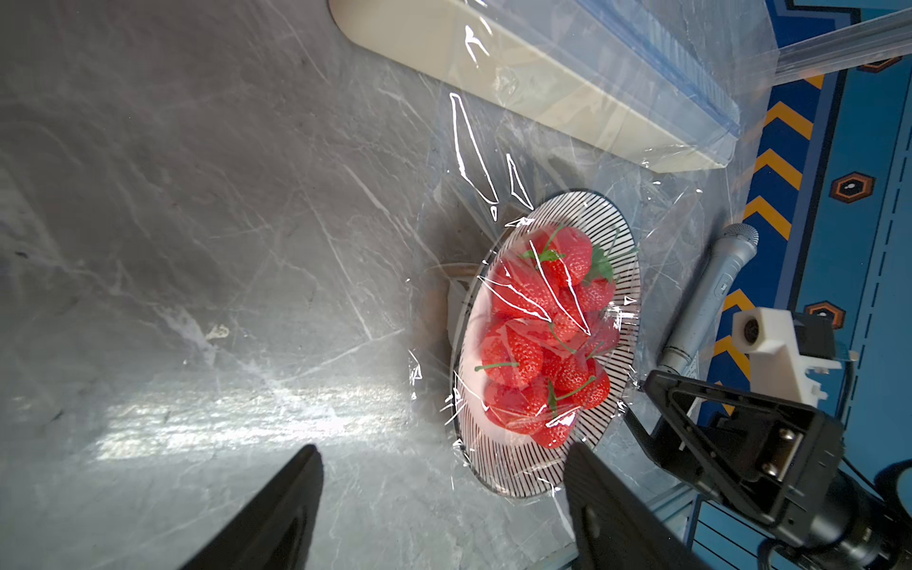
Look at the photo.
How far left or right, up or down, and forward or back must the fingertips move to reach the plastic wrap @ 530,181? Use centimeters. Right 6.2 centimeters, up 4.3 centimeters, forward 17.8 centimeters
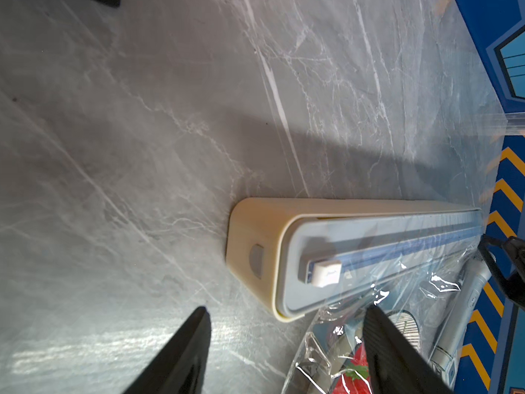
How far left or right, up or down, and forward or back must the fingertips move to reach the plastic wrap @ 327,375? Use centimeters. Right 3.1 centimeters, down 13.2 centimeters, forward 4.8 centimeters
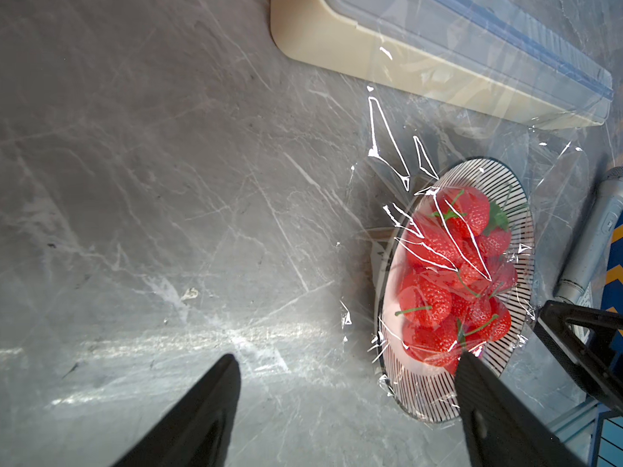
How far left or right, up or down, and forward or back must the fingertips move to reach the plastic wrap @ 563,46? Use centimeters. Right 17.6 centimeters, up 9.1 centimeters, forward 20.5 centimeters
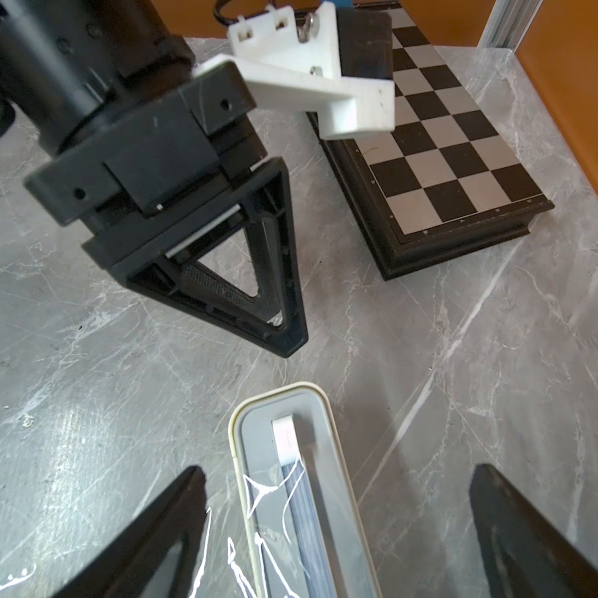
How far left or right, up or down, and forward or back must the fingertips move to reach the white bracket? Use centimeters. Left 1.7 centimeters, up 10.0 centimeters, forward 9.5 centimeters
